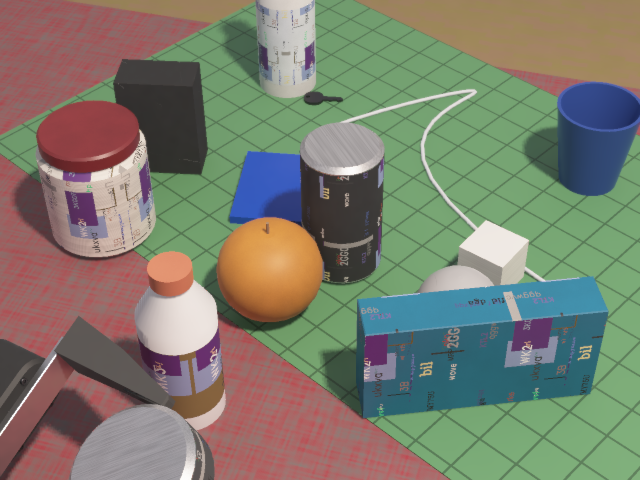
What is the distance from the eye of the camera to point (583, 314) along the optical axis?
2.627 feet

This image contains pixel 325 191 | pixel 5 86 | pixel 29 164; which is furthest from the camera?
pixel 5 86

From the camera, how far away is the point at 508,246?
0.92m

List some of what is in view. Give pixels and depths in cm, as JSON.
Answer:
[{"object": "cup", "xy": [592, 148], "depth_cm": 98.8}]

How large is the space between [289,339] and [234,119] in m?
0.30

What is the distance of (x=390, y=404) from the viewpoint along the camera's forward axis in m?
0.84

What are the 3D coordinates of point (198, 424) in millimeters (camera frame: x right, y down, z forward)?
(-88, 134, 838)

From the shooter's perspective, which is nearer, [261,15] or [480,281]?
[480,281]

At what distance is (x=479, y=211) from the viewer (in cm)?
101.9

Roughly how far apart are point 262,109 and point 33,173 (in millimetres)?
230

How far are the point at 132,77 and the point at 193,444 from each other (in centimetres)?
42.8

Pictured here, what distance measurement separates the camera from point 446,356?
0.81 m

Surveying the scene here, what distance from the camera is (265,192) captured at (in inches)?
40.51

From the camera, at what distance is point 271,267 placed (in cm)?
86.9

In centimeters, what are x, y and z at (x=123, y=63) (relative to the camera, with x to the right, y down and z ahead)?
(-17.4, -15.7, 102.1)

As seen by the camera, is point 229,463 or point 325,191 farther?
point 325,191

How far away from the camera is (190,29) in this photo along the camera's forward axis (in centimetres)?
125.0

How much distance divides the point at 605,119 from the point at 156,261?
47.1 cm
